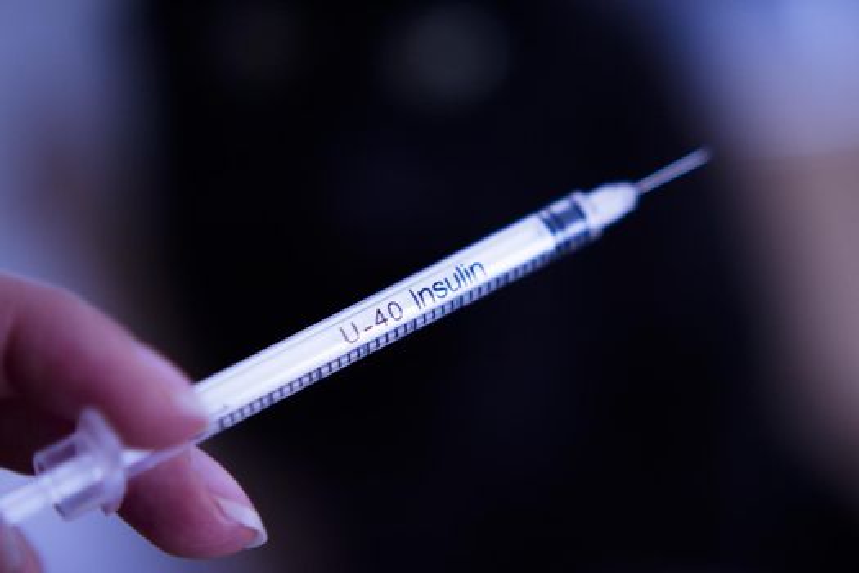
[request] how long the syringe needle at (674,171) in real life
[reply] 1.2 centimeters
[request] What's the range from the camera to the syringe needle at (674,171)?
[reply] 15.0 centimeters
